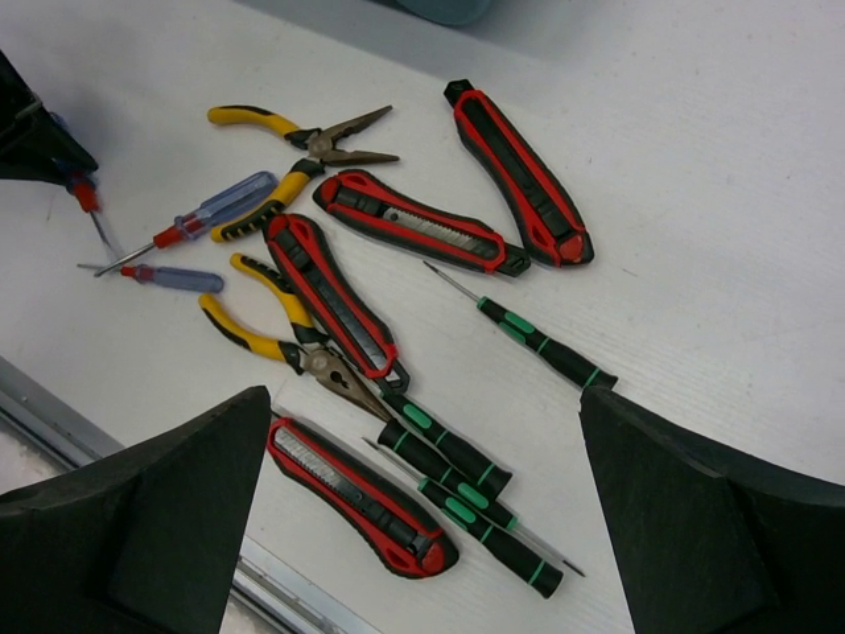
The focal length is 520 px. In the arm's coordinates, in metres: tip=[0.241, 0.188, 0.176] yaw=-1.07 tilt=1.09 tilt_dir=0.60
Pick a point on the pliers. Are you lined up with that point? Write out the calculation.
Pliers: at (318, 141)
Spot straight below the gripper: (485, 425)
Error right in the picture ≈ -0.111 m
Error up in the picture ≈ 0.204 m
Picture right, in the arm's axes = (cos(yaw), sin(yaw)) = (cos(-1.07), sin(-1.07)) = (0.480, -0.877)
Picture up, in the arm's axes = (-sin(yaw), cos(yaw)) = (0.877, 0.480)
Move = error right * picture right + error up * picture up = -0.111 * (0.480, -0.877) + 0.204 * (0.877, 0.480) = (0.126, 0.195) m
Target = tip + move = (0.241, 0.188) + (0.126, 0.195) = (0.367, 0.383) m
Length of the move = sqrt(0.126^2 + 0.195^2) = 0.232 m
Lined up (within 0.02 m)? 0.232 >= 0.02, so no
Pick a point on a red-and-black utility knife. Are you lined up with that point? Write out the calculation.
Red-and-black utility knife: at (556, 238)
Spot straight below the gripper: (485, 425)
Error right in the picture ≈ 0.051 m
Error up in the picture ≈ 0.112 m
Picture right, in the arm's axes = (cos(yaw), sin(yaw)) = (cos(-1.07), sin(-1.07)) = (0.480, -0.877)
Picture up, in the arm's axes = (-sin(yaw), cos(yaw)) = (0.877, 0.480)
Move = error right * picture right + error up * picture up = 0.051 * (0.480, -0.877) + 0.112 * (0.877, 0.480) = (0.123, 0.009) m
Target = tip + move = (0.241, 0.188) + (0.123, 0.009) = (0.364, 0.197) m
Length of the move = sqrt(0.123^2 + 0.009^2) = 0.123 m
Lined up (within 0.02 m)? 0.123 >= 0.02, so no
